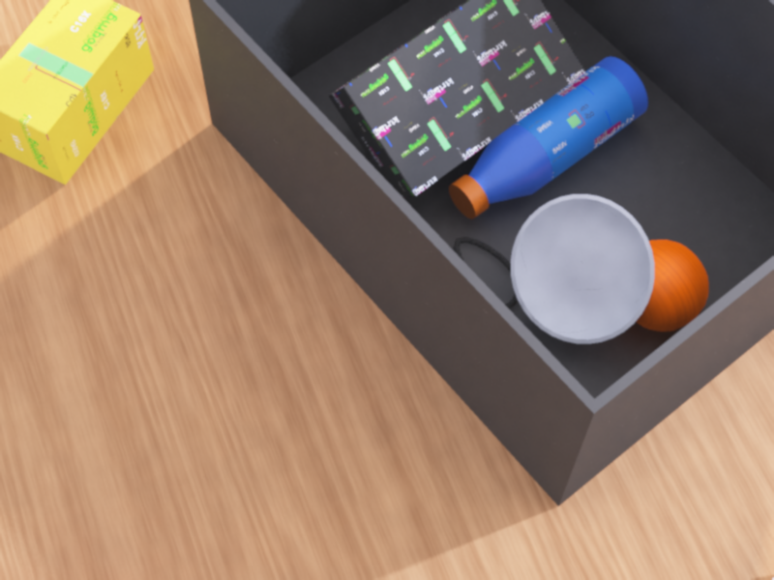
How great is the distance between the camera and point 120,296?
3.310ft

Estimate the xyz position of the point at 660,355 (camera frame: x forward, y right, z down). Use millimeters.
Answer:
(805, 159, 38)

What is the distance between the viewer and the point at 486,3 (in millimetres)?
1013

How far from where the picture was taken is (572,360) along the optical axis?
3.234 ft

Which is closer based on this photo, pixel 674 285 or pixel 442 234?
pixel 674 285

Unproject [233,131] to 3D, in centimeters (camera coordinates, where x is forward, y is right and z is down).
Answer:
(104.2, -11.6, -11.9)

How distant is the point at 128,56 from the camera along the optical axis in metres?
1.05

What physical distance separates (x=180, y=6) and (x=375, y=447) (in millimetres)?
414

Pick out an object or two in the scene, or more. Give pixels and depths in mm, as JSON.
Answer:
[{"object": "bottle", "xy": [552, 136], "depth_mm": 1012}, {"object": "bowl", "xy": [582, 269], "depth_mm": 971}]

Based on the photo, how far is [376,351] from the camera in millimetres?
991

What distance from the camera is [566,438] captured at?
0.85m

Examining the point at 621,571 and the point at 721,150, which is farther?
the point at 721,150

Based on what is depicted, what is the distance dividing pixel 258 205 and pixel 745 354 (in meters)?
0.38

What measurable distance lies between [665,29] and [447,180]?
19.9 centimetres

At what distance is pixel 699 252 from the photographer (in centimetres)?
102.6

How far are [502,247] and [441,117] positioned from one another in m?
0.11

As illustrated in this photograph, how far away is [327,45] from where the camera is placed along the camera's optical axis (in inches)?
43.12
